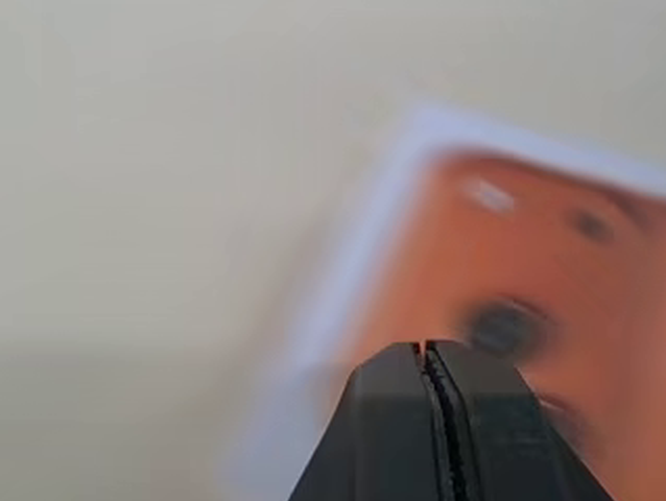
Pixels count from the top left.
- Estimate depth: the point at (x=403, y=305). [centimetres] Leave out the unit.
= 13.9
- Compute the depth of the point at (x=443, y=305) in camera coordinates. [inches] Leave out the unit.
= 5.4
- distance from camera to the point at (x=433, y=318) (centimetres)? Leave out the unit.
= 13.6
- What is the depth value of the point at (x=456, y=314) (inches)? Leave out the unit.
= 5.4
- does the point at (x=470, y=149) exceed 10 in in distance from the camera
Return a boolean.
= false
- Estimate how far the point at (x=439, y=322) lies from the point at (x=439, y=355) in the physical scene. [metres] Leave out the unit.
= 0.049
